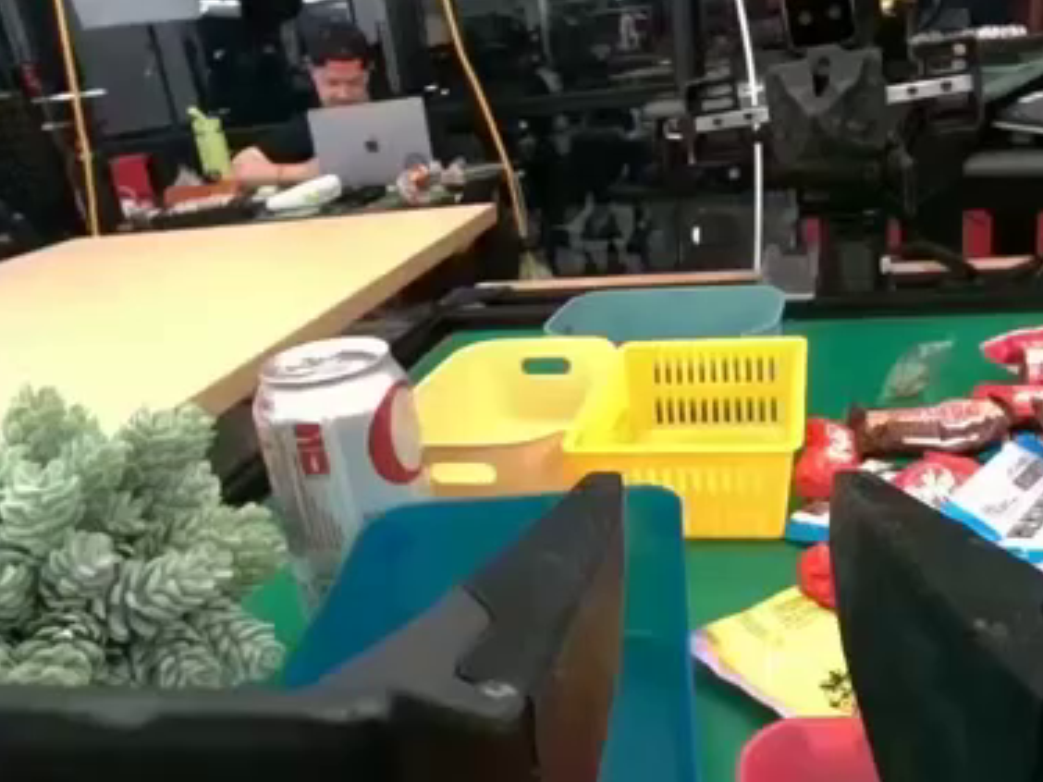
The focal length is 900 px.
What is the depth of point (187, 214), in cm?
222.4
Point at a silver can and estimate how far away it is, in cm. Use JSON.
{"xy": [339, 436], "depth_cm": 35.9}
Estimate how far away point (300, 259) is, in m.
1.095
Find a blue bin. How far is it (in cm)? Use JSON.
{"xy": [672, 311], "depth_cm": 66.8}
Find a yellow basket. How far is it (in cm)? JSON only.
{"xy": [692, 422], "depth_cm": 56.0}
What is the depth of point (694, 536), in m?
0.441
